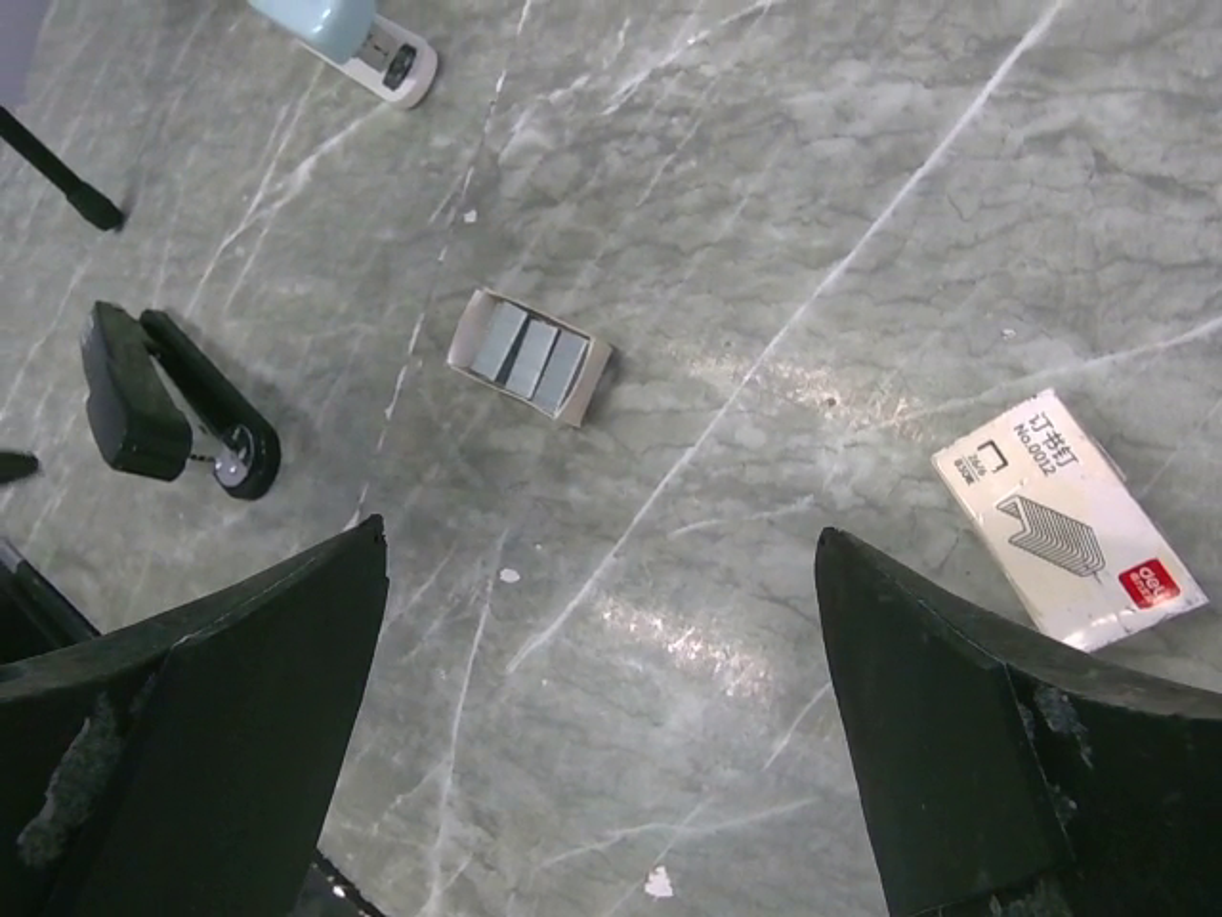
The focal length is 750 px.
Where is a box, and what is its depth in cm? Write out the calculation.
Pixel: (1096, 577)
Edge pixels: (998, 419), (1134, 632)
Apparent size = sqrt((1134 - 998)^2 + (632 - 419)^2) = 253 px
Actual size: about 5.3 cm
Depth = focal length * actual size / apparent size = 750 * 5.3 / 253 = 15.7 cm
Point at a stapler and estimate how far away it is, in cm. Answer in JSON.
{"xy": [167, 415], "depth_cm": 30.7}
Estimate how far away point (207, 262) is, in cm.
39.6
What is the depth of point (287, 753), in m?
0.107
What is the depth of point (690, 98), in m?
0.252
